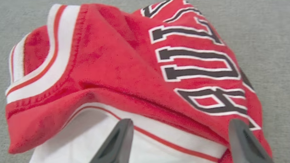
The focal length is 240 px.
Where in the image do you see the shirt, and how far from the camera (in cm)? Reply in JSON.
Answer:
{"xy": [119, 66], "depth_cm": 16.4}

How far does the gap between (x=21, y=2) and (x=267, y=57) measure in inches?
14.16

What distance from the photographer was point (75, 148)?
0.570 ft

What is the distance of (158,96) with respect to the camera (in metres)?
0.151

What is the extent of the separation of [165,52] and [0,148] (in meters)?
0.187

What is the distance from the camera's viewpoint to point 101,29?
0.567ft

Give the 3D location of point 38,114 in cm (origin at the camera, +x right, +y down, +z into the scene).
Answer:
(-6.9, 2.2, 16.4)

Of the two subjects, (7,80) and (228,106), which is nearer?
(228,106)

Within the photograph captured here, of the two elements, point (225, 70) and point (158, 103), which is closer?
point (158, 103)

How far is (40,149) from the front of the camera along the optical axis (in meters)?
0.180

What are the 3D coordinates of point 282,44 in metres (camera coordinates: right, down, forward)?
(0.143, -0.039, 0.240)

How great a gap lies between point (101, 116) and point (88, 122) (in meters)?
0.010

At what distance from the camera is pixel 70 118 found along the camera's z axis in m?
0.170

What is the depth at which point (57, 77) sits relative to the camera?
0.574 feet

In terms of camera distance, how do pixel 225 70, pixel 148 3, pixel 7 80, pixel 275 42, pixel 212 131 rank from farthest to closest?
pixel 148 3 > pixel 7 80 > pixel 275 42 > pixel 225 70 > pixel 212 131

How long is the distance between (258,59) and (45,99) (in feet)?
0.636

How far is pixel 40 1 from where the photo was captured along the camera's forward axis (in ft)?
1.272

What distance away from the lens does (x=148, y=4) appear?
12.90 inches
